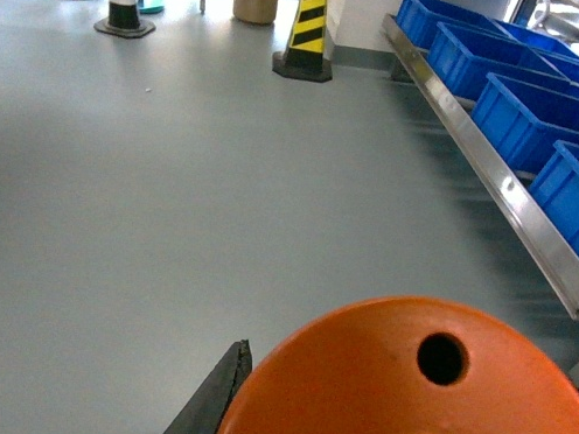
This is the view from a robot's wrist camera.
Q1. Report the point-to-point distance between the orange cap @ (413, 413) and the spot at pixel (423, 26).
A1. 92.3 in.

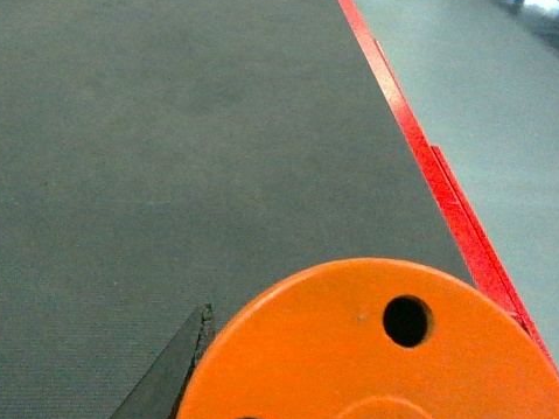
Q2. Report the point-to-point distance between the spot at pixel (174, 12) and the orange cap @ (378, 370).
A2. 26.8 in.

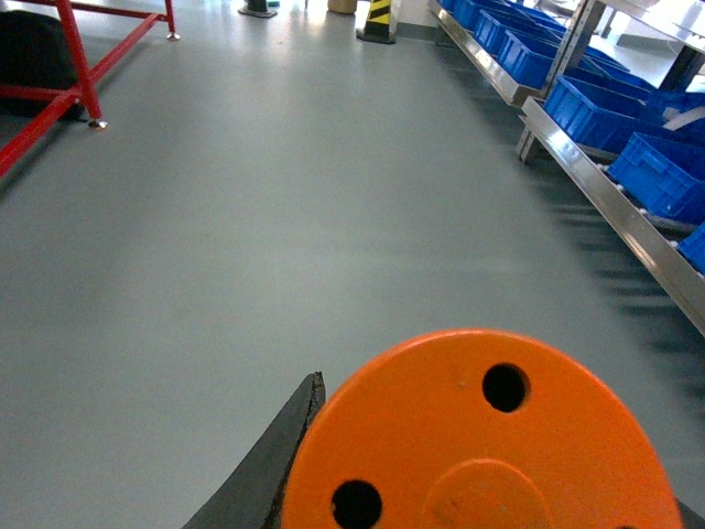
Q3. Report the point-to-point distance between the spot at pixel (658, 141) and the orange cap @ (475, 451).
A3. 79.8 in.

